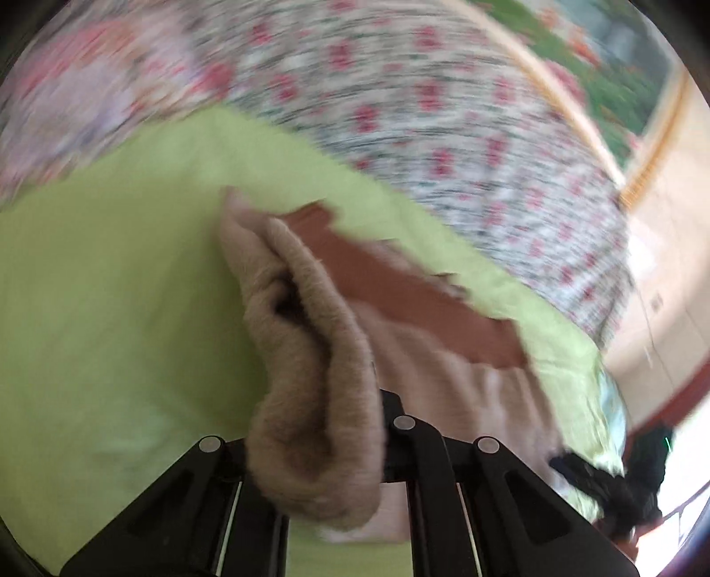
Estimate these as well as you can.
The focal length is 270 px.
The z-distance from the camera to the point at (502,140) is 35.7 centimetres.
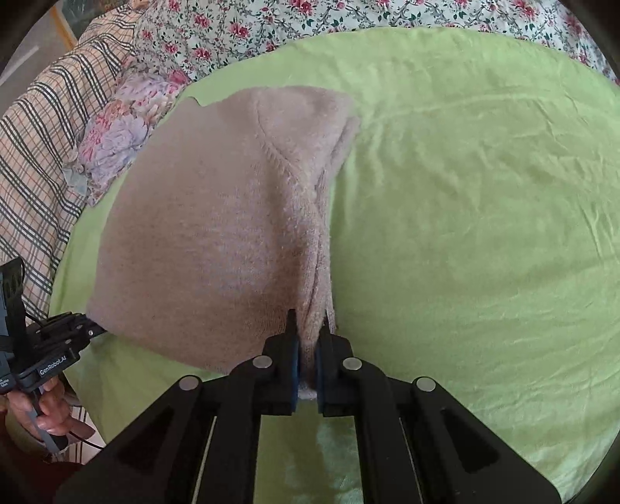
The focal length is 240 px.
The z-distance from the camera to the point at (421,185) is 14.1 centimetres.
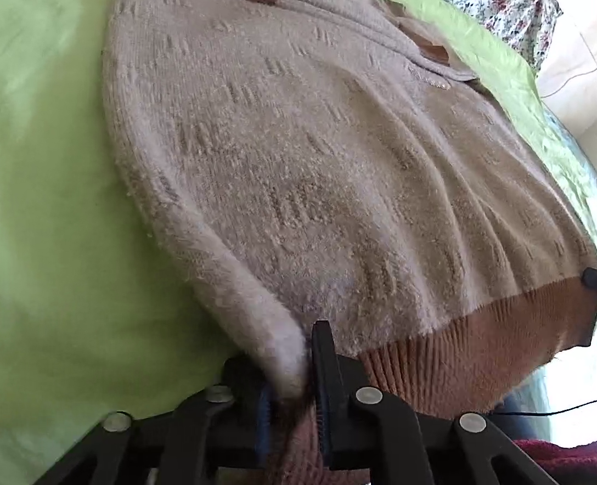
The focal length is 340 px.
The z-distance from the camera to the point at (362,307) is 12.3 centimetres.
